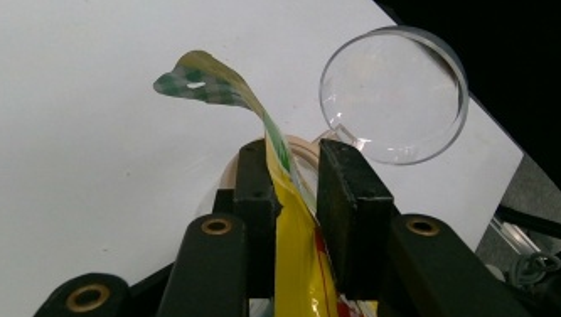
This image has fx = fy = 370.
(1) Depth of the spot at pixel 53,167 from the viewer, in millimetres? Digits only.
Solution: 255
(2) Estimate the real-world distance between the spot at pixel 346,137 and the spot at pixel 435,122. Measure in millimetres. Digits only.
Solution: 51
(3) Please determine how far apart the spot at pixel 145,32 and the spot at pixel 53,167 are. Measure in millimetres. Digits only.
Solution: 148
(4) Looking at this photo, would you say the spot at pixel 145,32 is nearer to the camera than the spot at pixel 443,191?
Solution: Yes
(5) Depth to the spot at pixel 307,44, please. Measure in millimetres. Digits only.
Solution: 401
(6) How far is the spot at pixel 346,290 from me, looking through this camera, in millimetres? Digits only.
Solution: 84
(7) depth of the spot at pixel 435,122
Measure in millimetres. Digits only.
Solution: 202
